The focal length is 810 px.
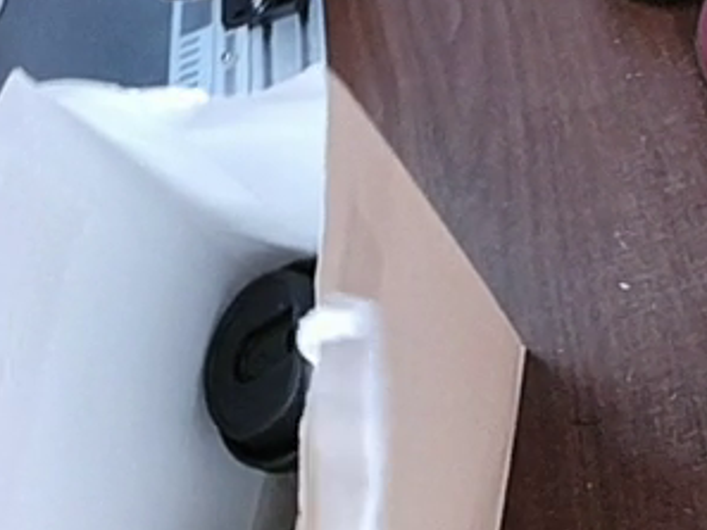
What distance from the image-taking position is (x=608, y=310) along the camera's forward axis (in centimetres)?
41.0

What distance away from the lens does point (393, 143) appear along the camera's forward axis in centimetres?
49.9

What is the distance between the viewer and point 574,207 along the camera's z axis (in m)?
0.44

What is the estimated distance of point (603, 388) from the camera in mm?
397

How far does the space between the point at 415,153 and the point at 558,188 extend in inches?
3.66

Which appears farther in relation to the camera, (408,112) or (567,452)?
(408,112)

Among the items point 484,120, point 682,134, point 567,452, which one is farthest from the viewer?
point 484,120

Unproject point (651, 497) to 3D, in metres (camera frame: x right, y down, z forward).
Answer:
(0.146, 0.115, 0.368)

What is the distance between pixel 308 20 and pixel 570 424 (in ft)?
1.11

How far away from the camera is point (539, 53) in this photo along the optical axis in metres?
0.48

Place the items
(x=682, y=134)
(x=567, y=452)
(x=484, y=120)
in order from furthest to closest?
(x=484, y=120)
(x=682, y=134)
(x=567, y=452)

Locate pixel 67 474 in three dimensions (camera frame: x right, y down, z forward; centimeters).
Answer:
(-11.2, 8.3, 29.8)

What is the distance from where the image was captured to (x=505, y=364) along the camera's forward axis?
0.39 metres

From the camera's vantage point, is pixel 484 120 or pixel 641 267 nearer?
pixel 641 267

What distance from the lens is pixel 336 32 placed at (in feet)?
1.80

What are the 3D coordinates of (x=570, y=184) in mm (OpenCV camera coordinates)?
(122, -45, 444)

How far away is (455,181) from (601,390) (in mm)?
151

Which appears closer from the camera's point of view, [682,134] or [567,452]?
[567,452]

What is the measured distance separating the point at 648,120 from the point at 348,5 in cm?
23.2

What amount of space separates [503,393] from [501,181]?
136mm

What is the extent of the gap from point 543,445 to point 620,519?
55mm

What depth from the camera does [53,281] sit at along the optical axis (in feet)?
0.94

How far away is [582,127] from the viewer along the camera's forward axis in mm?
453
